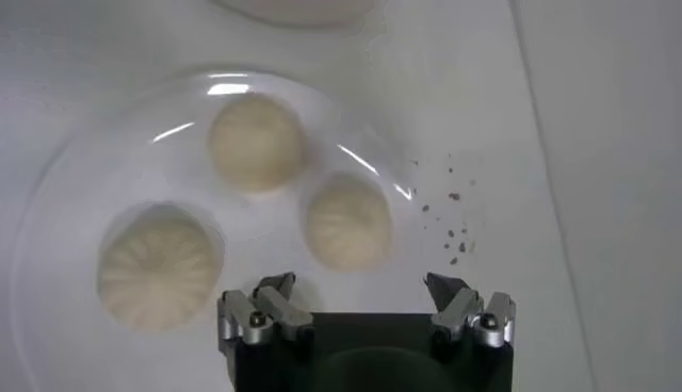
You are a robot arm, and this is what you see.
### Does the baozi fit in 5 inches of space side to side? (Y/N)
Y

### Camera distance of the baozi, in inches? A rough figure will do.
13 inches

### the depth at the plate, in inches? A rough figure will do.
10 inches

